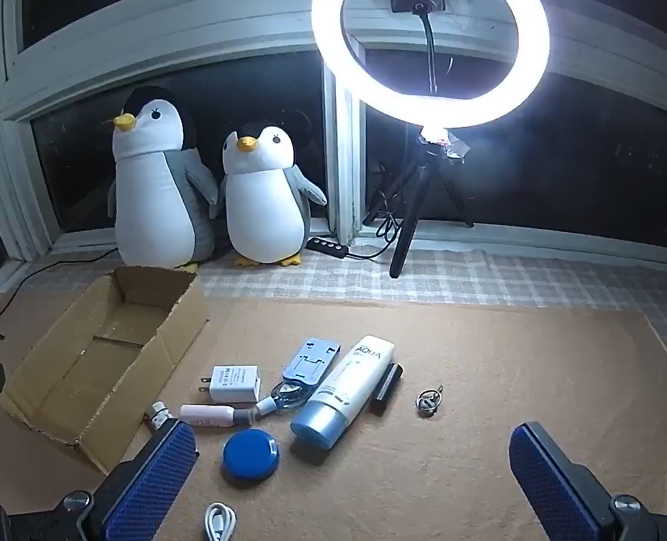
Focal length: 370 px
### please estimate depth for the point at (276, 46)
It's 0.469 m away.

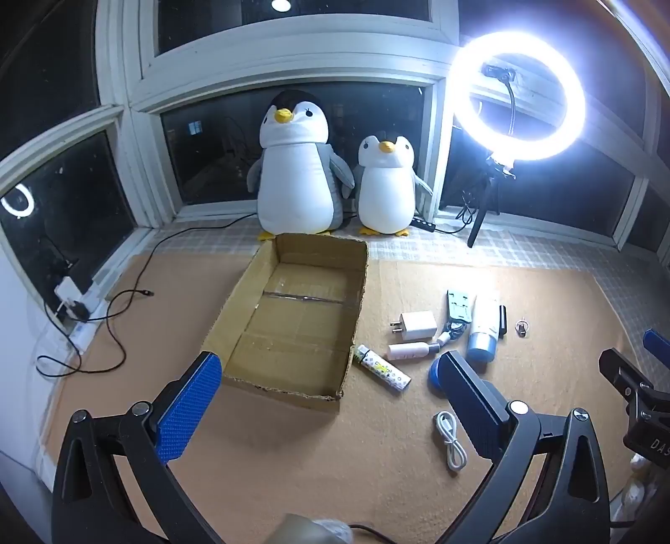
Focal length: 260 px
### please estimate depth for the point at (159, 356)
It's 0.325 m away.

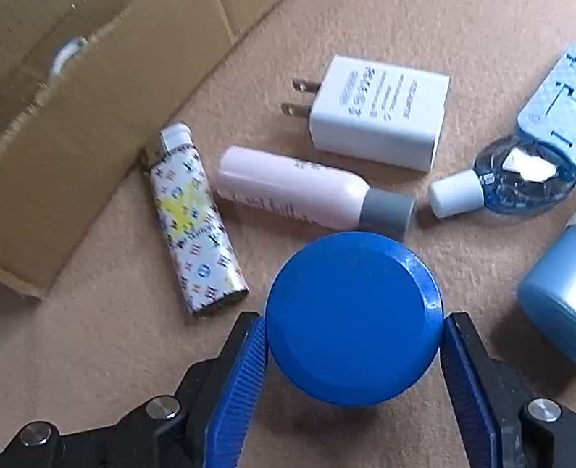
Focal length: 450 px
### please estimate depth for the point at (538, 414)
It's 0.070 m away.

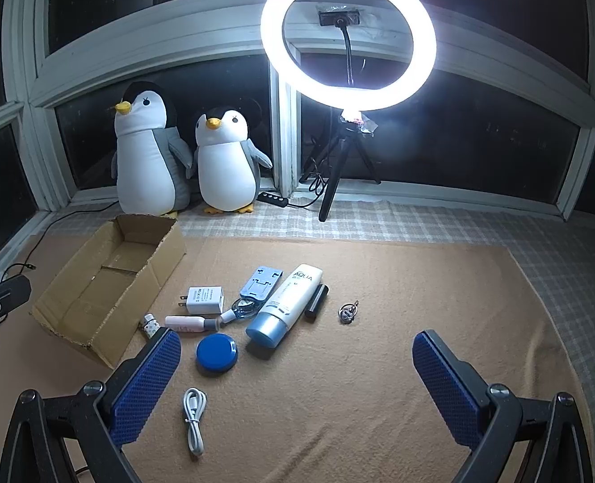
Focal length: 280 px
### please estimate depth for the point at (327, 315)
It's 0.358 m away.

